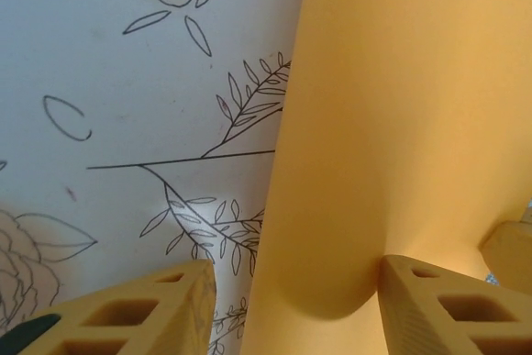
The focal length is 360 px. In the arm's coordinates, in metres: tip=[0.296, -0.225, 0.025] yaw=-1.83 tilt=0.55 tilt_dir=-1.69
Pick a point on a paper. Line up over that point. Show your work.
Paper: pixel (437, 90)
Going straight down, the gripper lands at: (296, 274)
Offset right in the picture ≈ 0.040 m
Offset up in the picture ≈ 0.045 m
Picture right, in the arm's axes = (cos(yaw), sin(yaw)) = (cos(-1.83), sin(-1.83)) = (-0.256, -0.967)
Picture up, in the arm's axes = (-sin(yaw), cos(yaw)) = (0.967, -0.256)
Move = offset right * picture right + offset up * picture up = 0.040 * (-0.256, -0.967) + 0.045 * (0.967, -0.256) = (0.033, -0.050) m
Goal = tip + move = (0.296, -0.225) + (0.033, -0.050) = (0.329, -0.275) m
Length of the move = sqrt(0.033^2 + (-0.050)^2) = 0.060 m
Lined up before the move (within 0.02 m)? 0.060 >= 0.02, so no
